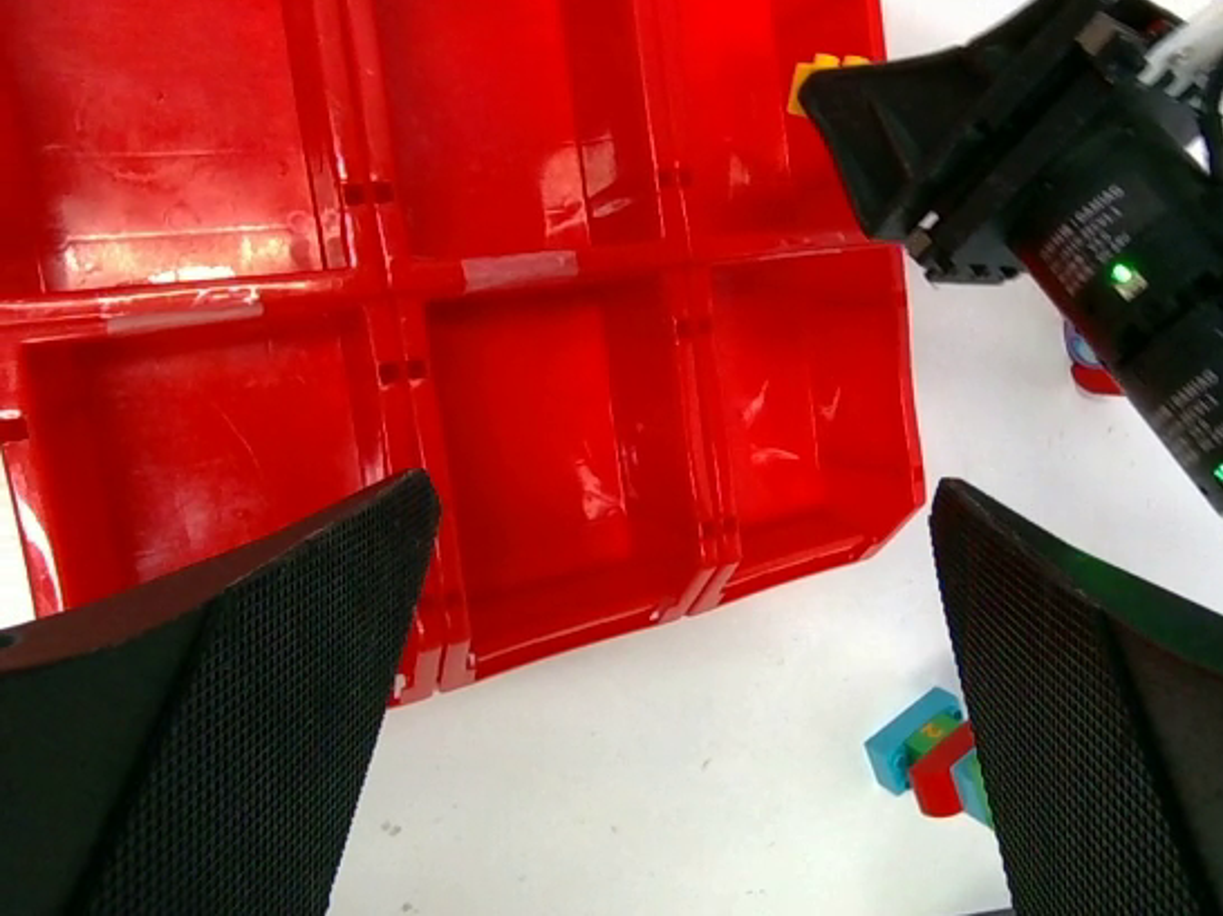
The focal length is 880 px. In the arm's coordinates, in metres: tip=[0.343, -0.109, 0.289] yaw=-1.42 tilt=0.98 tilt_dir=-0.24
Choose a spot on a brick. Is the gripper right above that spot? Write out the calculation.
Brick: pixel (811, 72)
Where the gripper would land: (434, 426)
Error right in the image ≈ 0.122 m
Error up in the image ≈ 0.133 m
Image right, in the arm's axes = (cos(yaw), sin(yaw)) = (cos(-1.42), sin(-1.42)) = (0.150, -0.989)
Image up, in the arm's axes = (-sin(yaw), cos(yaw)) = (0.989, 0.150)
Move = error right · image right + error up · image up = 0.122 · (0.150, -0.989) + 0.133 · (0.989, 0.150) = (0.150, -0.101) m
New position = tip + move = (0.343, -0.109) + (0.150, -0.101) = (0.493, -0.210) m
Length of the move = √(0.150² + (-0.101)²) = 0.181 m
Lined up (within 0.02 m)? 0.181 ≥ 0.02, so no
